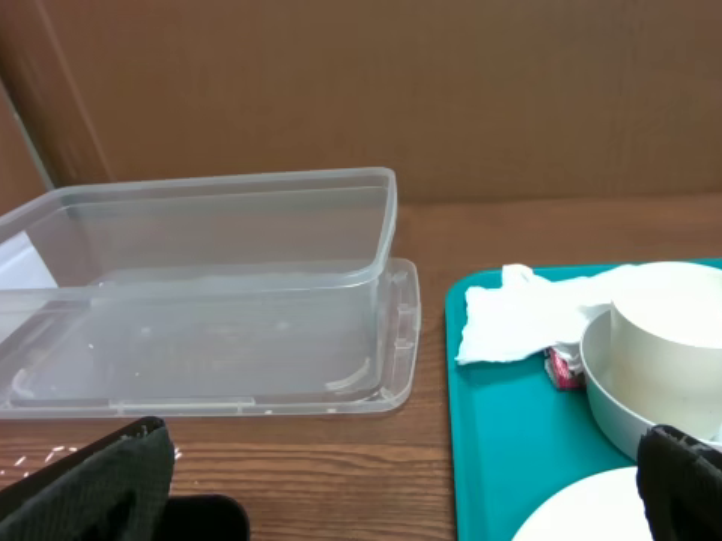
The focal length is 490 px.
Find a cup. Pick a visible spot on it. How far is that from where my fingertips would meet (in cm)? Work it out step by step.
Where the fingertips would meet: pixel (404, 444), depth ~ 9.5 cm
Cup: pixel (695, 320), depth ~ 26.5 cm
Forward = object depth - fingertip depth = 26.5 - 9.5 = 17.0 cm
Right of the fingertips ~ 15.8 cm
Down from the fingertips ~ -0.7 cm
Straight-line distance = sqrt(forward**2 + right**2 + down**2) = sqrt(17.0**2 + 15.8**2 + (-0.7)**2) = 23.2 cm
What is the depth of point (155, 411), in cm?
33.1
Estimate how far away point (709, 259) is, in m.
0.454
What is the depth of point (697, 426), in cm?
25.1
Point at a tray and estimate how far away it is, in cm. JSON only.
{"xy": [531, 445], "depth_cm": 28.8}
